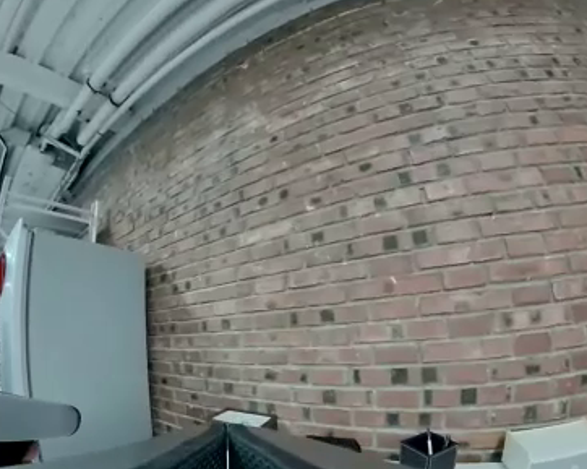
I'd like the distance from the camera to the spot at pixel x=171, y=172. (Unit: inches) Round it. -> 45 in
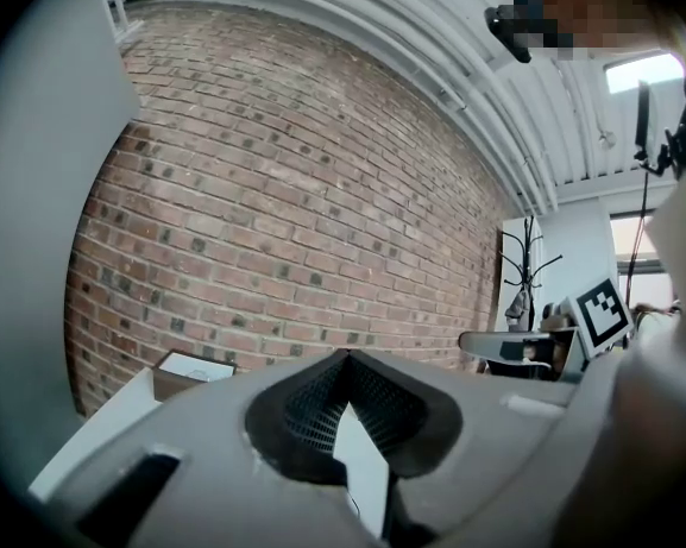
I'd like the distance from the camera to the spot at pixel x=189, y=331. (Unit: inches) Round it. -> 16 in
